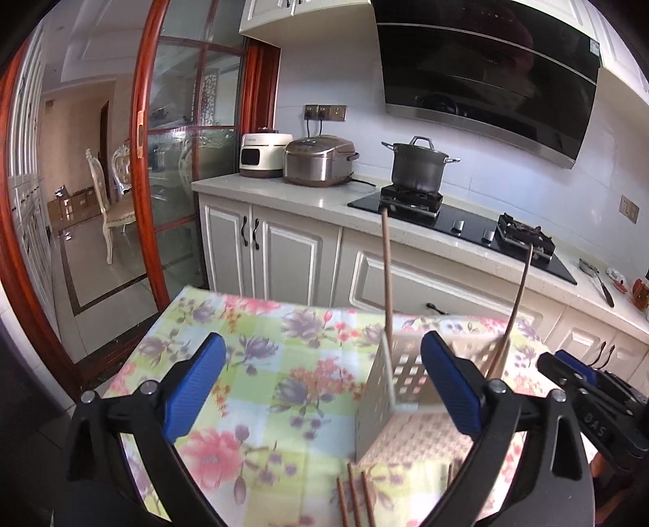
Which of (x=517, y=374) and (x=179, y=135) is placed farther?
(x=179, y=135)

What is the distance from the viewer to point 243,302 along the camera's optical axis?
449 mm

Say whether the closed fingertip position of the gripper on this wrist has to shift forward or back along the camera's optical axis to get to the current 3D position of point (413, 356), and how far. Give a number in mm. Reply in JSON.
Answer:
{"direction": "forward", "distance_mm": 87}

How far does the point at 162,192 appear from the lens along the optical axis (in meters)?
1.040

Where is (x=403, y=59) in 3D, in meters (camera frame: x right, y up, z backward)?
(0.314, 0.808, -0.689)

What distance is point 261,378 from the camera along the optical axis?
1.016 feet

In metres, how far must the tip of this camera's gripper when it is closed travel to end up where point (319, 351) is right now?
0.255

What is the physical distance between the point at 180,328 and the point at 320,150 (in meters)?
0.808

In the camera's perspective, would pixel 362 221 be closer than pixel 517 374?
No

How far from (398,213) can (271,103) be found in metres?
1.108

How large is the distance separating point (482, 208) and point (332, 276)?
0.772 meters

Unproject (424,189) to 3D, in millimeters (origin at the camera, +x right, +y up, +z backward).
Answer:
(345, 264, -774)

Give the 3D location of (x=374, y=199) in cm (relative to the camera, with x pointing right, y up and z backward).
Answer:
(18.2, 24.1, -85.8)

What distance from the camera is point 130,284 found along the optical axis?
156.2 centimetres

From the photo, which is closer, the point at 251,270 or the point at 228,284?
the point at 251,270

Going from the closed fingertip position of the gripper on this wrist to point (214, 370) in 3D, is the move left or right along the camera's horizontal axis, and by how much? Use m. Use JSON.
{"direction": "left", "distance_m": 0.048}

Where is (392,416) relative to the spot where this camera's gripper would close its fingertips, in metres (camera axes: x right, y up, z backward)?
(0.047, -0.067, -0.012)

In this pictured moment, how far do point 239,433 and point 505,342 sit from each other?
1.013 ft

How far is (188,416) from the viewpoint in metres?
0.069

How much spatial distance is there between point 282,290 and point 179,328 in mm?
640

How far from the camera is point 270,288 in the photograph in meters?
1.037

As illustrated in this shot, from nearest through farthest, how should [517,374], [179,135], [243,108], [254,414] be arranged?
[254,414] → [517,374] → [179,135] → [243,108]

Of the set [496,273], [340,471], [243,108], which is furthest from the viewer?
[243,108]

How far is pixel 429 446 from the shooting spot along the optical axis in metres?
0.179

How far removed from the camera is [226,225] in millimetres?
1016

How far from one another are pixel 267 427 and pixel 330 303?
25.79 inches

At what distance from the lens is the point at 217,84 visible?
102.6 cm
